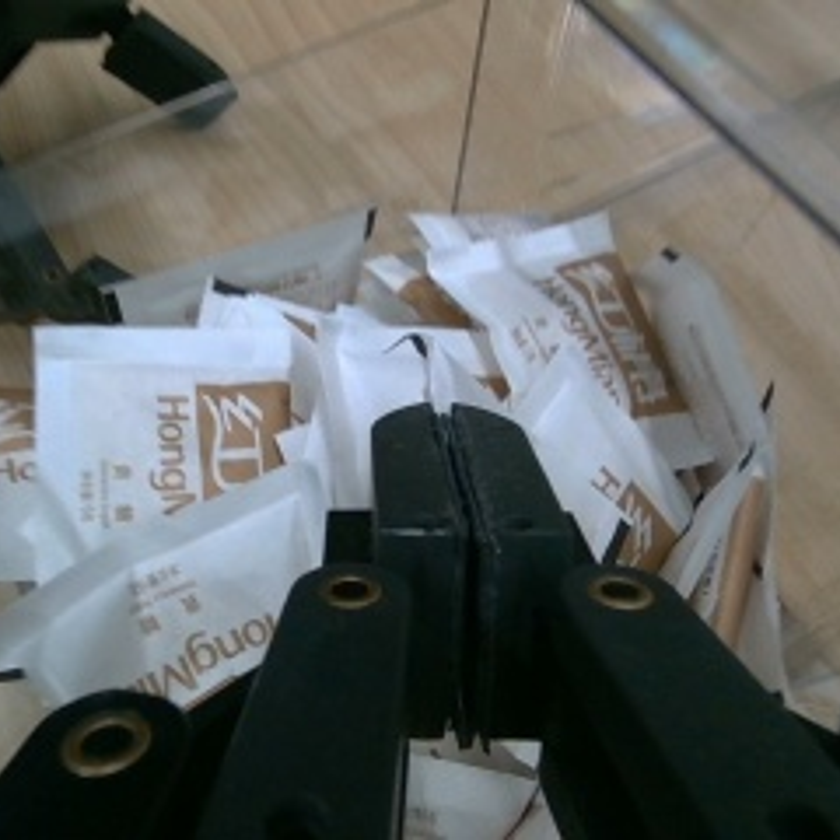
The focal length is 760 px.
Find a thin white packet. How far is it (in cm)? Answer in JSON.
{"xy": [162, 400], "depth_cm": 14.8}
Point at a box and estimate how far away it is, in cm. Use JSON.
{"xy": [838, 145], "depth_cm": 27.9}
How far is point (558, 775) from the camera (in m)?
0.073
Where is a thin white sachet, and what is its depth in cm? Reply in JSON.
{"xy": [540, 285], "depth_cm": 17.6}
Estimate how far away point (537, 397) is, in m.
0.150
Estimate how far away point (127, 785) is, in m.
0.052
